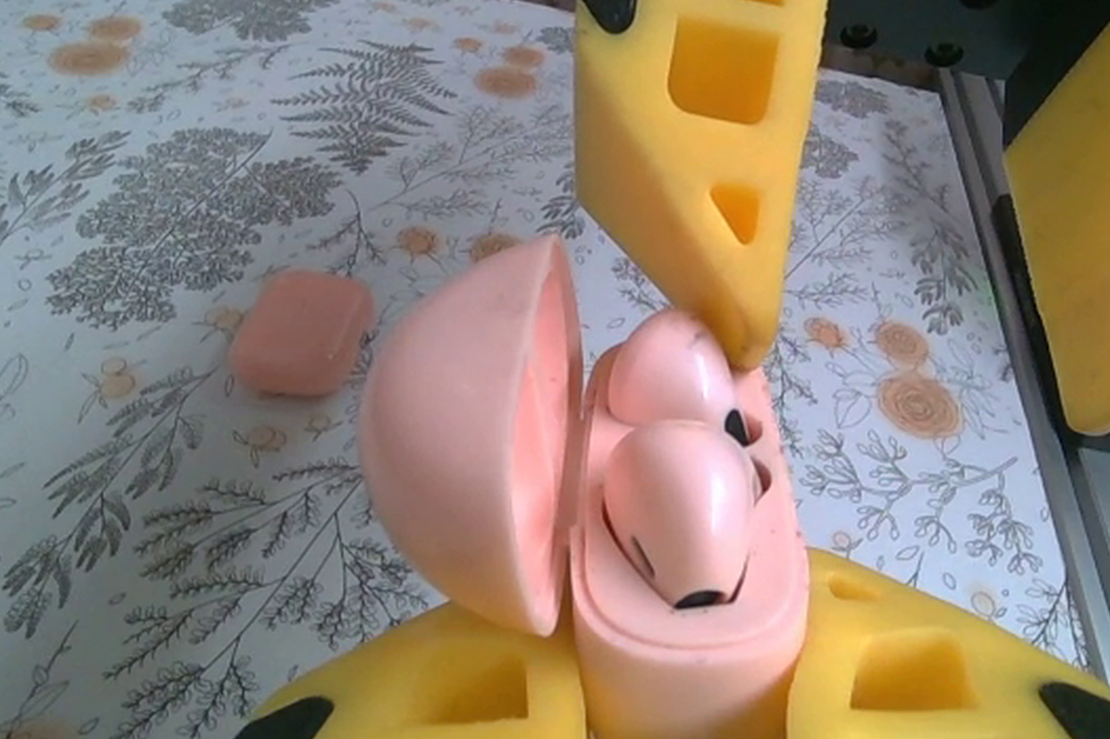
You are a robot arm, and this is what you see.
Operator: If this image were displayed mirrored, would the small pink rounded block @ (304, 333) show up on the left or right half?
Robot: right
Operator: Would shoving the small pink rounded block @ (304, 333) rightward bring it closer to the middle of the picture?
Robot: yes
